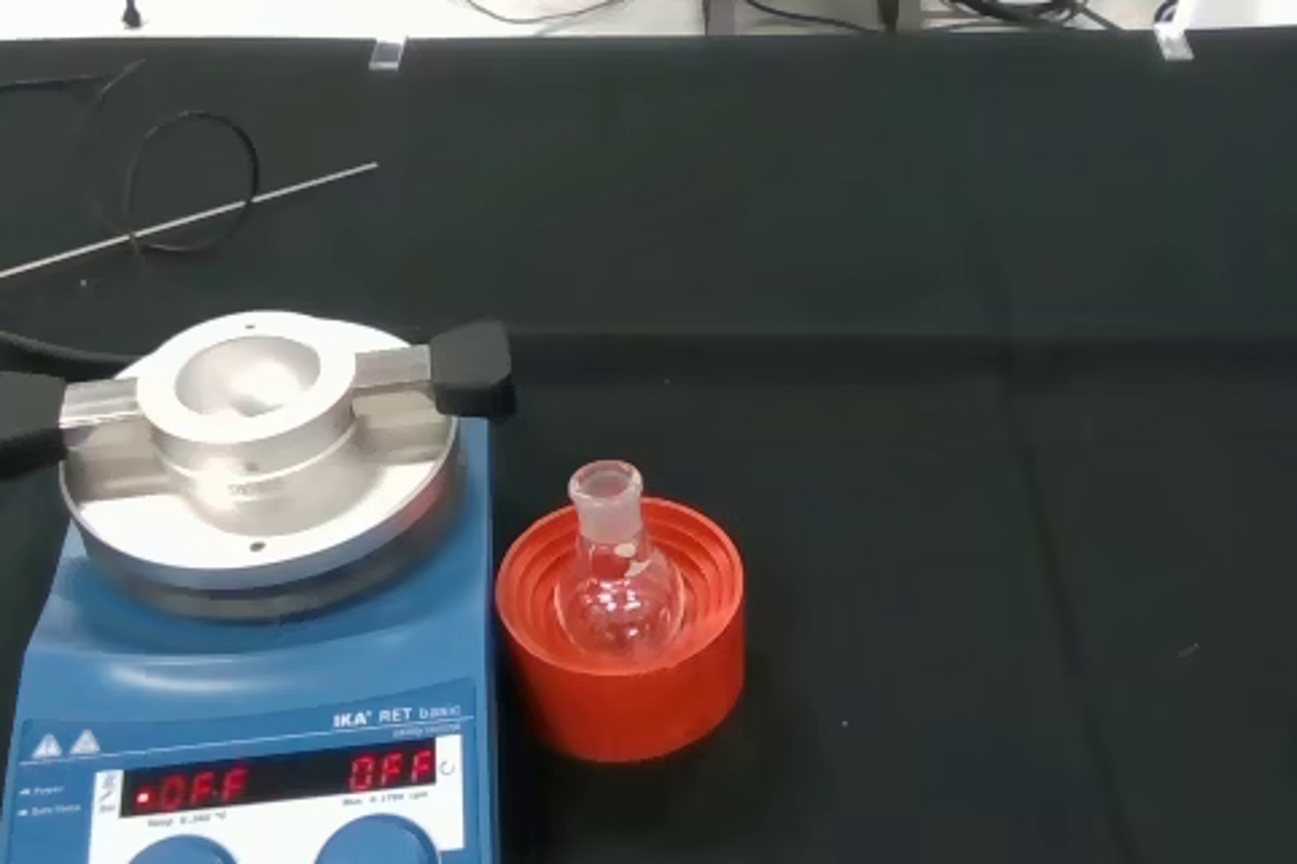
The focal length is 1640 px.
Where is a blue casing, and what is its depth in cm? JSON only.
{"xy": [170, 690], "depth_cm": 56.5}
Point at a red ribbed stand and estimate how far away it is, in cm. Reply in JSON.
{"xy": [601, 709], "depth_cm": 59.9}
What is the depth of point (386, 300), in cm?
83.5
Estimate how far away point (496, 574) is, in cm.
68.2
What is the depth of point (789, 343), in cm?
81.2
